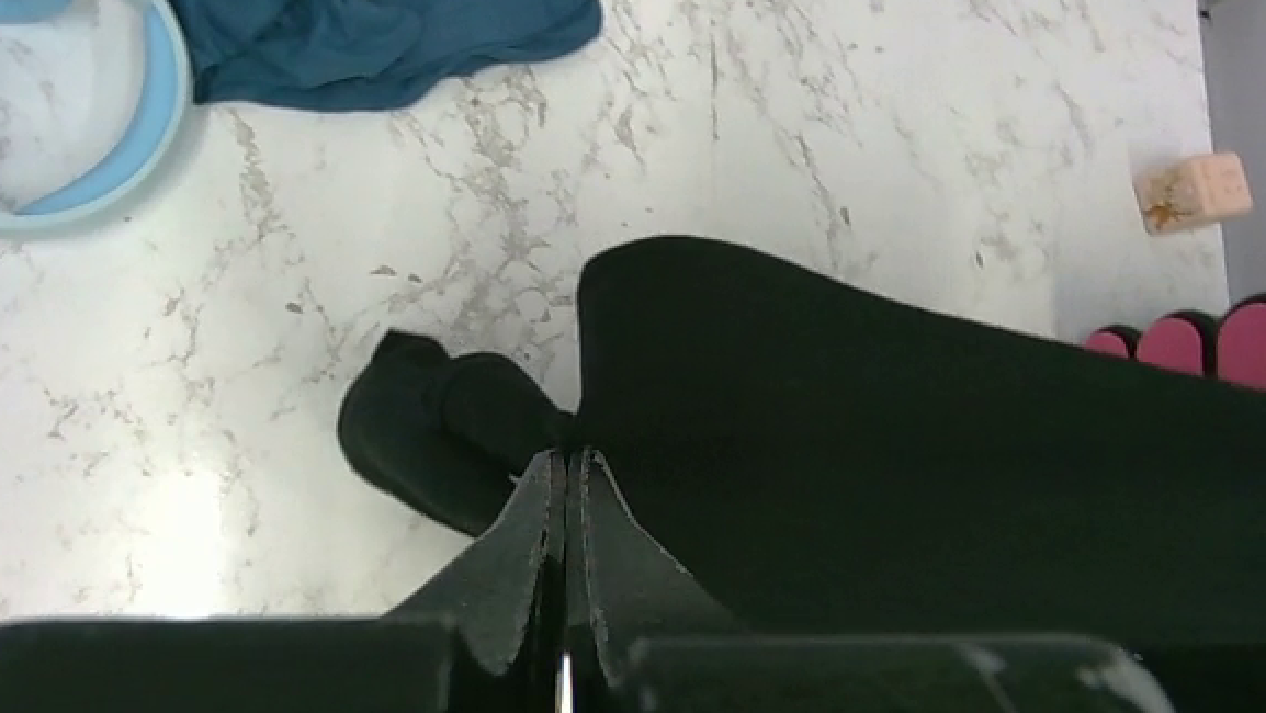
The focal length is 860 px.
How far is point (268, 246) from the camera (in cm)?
54.9
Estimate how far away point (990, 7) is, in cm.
74.9
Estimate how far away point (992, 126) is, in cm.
72.9
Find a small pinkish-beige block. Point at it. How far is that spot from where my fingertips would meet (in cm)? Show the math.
Where the fingertips would meet: pixel (566, 472), depth ≈ 14.9 cm
Small pinkish-beige block: pixel (1201, 191), depth ≈ 71.0 cm
Ahead = object depth - fingertip depth = 71.0 - 14.9 = 56.1 cm
Right of the fingertips ≈ 52.4 cm
Down from the fingertips ≈ -16.3 cm
Total distance = √(ahead² + right² + down²) = √(56.1² + 52.4² + (-16.3)²) = 78.5 cm
